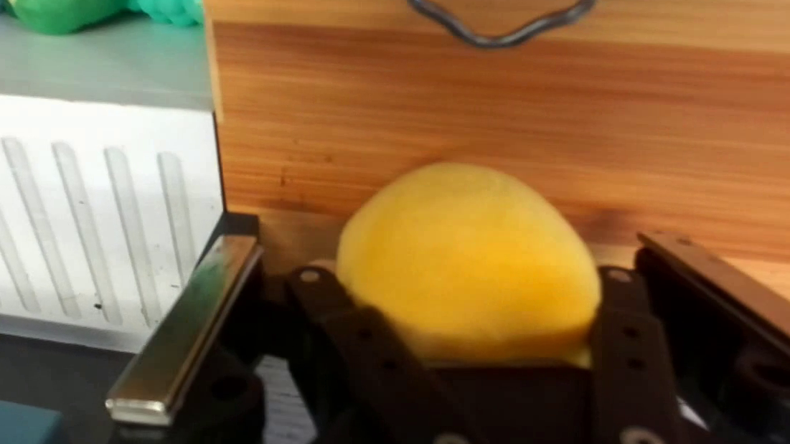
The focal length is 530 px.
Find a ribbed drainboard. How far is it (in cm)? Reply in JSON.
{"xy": [58, 212], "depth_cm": 18.5}
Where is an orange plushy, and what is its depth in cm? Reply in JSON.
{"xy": [471, 262], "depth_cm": 11.2}
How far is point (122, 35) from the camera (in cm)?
21.4
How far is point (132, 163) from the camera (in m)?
0.17
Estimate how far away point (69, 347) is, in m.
0.23
